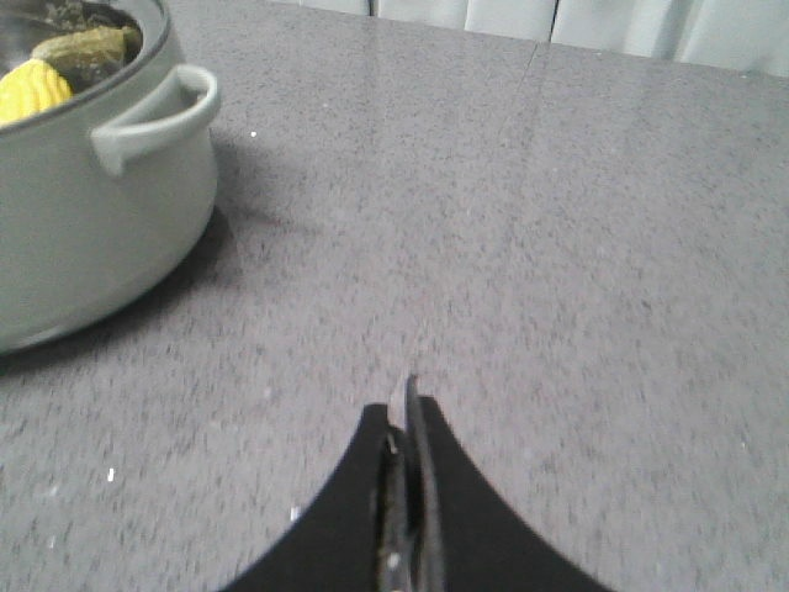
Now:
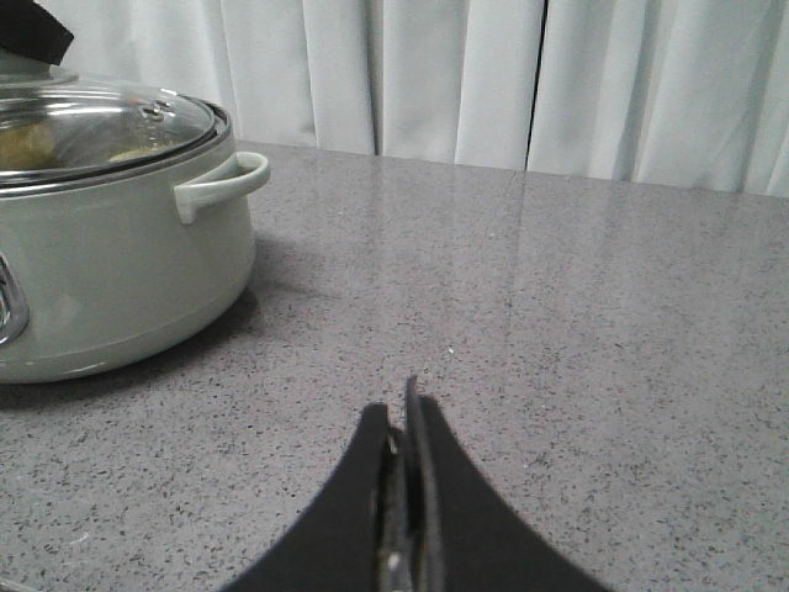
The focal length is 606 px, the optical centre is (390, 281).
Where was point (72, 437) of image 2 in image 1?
[8, 426]
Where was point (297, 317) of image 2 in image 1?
[271, 261]
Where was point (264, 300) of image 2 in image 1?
[233, 235]
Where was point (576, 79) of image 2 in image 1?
out of view
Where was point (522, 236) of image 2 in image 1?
[540, 142]
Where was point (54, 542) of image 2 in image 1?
out of view
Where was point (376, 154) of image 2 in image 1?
[370, 15]
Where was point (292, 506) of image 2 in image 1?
[259, 529]
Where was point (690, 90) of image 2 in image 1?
out of view
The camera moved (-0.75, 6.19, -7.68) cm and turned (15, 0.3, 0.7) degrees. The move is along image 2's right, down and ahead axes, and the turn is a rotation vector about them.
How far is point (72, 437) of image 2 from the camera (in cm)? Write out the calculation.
Same point in image 1: (8, 426)
Lens distortion: small
Corrected for the turn = (8, 426) rotated by (-15, -0.3, -0.7) degrees = (-35, 616)
Shift in y = 616 - 437 = 179 px
Pixels from centre = 616 - 281 = 335 px
Depth = (focal length * move down - pixels from centre * move ahead) / shift = (606 * 6.19 - 335 * (-7.68)) / 179 = (3751.14 - (-2572.8)) / 179 = 6323.94 / 179 = 35.3 cm
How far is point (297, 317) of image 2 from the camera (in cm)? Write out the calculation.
Same point in image 1: (271, 261)
Lens distortion: small
Corrected for the turn = (271, 261) rotated by (-15, -0.3, -0.7) degrees = (265, 424)
Shift in y = 424 - 317 = 107 px
Pixels from centre = 424 - 281 = 143 px
Depth = (focal length * move down - pixels from centre * move ahead) / shift = (606 * 6.19 - 143 * (-7.68)) / 107 = (3751.14 - (-1098.24)) / 107 = 4849.38 / 107 = 45.3 cm
